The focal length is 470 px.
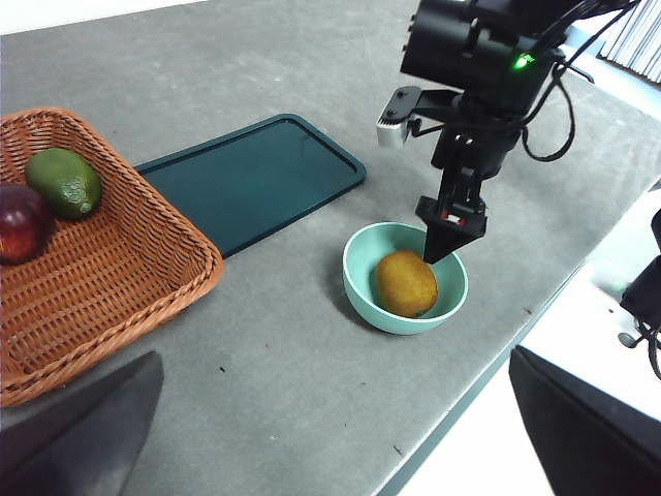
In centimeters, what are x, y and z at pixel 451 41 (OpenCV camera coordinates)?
(8.2, -15.0, 34.1)

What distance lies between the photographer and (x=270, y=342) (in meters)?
0.42

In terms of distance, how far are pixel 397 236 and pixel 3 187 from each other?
35.6cm

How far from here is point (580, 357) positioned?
0.48 m

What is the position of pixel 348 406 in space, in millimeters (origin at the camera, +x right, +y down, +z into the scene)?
(9, 133, 396)

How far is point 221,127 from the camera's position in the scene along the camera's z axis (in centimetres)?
62.0

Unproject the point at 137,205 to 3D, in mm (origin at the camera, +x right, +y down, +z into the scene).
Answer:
(-185, -40, 434)

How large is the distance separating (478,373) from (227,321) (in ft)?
0.78

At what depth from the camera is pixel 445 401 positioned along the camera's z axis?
41.5cm

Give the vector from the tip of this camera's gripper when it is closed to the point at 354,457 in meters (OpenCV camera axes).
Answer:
(0.012, 0.134, 0.246)

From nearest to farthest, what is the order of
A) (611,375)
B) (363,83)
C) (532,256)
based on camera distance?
(611,375), (532,256), (363,83)

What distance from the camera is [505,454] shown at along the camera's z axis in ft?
1.31

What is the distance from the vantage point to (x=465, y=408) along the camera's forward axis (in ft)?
1.37

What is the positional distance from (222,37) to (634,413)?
2.713 feet

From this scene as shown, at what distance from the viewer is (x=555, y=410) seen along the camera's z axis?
99mm

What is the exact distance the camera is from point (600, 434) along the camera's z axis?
85 mm

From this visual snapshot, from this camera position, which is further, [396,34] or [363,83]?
[396,34]

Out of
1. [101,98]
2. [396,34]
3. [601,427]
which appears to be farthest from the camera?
[396,34]

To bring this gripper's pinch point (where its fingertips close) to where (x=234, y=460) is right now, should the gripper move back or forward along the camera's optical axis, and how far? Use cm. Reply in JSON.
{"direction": "forward", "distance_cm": 22.9}

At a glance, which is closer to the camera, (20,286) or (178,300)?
(178,300)

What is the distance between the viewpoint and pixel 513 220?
60.1cm

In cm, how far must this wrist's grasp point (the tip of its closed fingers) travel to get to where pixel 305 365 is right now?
30.1

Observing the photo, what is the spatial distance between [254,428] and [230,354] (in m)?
0.07

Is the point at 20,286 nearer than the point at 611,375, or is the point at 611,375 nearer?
the point at 20,286

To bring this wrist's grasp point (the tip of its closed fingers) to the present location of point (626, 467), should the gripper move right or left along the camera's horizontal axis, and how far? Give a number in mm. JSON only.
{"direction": "right", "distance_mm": 48}

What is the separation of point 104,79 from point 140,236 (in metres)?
0.33

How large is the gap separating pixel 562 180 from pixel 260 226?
44.9 cm
